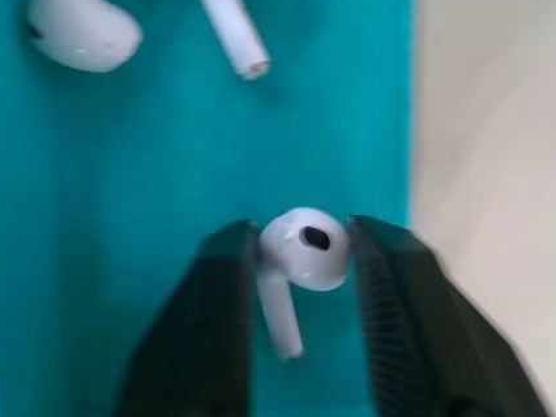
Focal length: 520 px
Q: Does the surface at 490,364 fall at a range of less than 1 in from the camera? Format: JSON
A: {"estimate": false}
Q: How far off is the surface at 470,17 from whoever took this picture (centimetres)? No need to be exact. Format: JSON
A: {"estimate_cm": 12}
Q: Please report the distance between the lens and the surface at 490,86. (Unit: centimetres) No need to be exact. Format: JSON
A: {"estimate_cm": 12}
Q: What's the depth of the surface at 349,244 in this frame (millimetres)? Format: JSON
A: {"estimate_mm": 98}
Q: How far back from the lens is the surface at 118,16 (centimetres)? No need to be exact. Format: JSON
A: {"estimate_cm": 9}
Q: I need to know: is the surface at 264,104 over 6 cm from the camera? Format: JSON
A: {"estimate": true}
